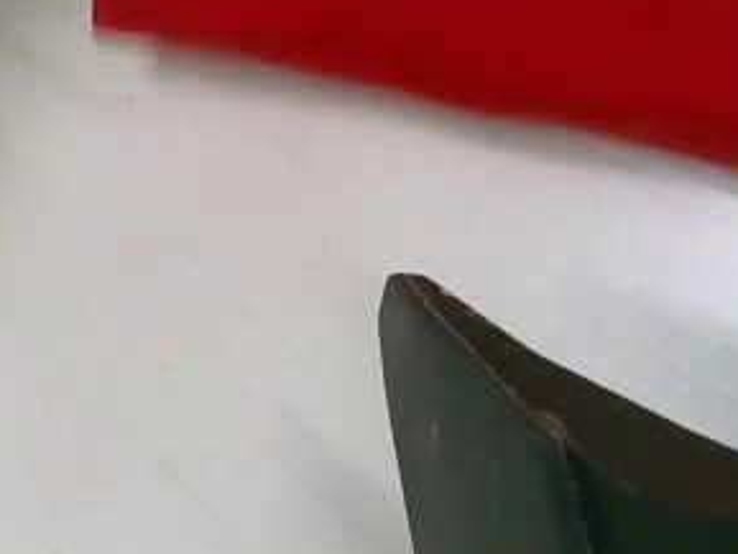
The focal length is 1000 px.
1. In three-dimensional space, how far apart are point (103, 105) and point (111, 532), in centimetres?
Close to 14.2 cm.
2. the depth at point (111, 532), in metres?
0.320 m, roughly.
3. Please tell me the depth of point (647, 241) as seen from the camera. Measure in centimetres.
22.7 cm, roughly.
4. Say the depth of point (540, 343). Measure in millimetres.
Depth: 240 mm.
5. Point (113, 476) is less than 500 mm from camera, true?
yes
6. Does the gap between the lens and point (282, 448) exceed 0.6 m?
no
